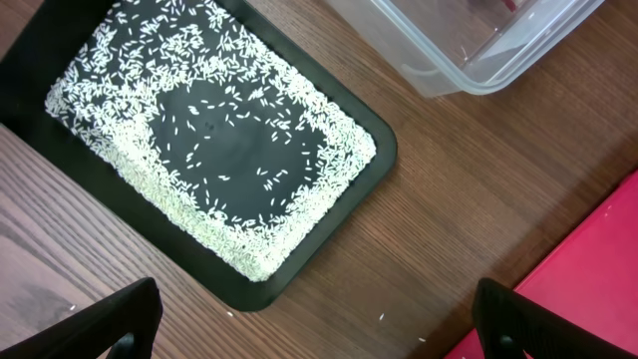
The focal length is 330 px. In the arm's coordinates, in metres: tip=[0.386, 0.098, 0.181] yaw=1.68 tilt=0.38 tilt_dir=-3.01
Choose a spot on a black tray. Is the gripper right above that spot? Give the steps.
Black tray: at (58, 30)
Going straight down, the gripper lands at: (320, 202)
Gap right in the image ≈ -0.209 m
Gap up in the image ≈ 0.138 m
Image right, in the arm's axes = (cos(yaw), sin(yaw)) = (cos(1.68), sin(1.68)) = (-0.109, 0.994)
Image up, in the arm's axes = (-sin(yaw), cos(yaw)) = (-0.994, -0.109)
Move = gap right × image right + gap up × image up = -0.209 × (-0.109, 0.994) + 0.138 × (-0.994, -0.109) = (-0.114, -0.223) m
Goal = tip + move = (0.386, 0.098) + (-0.114, -0.223) = (0.272, -0.125) m
Length of the move = √((-0.114)² + (-0.223)²) = 0.250 m
Lined up (within 0.02 m)? 0.250 ≥ 0.02, so no
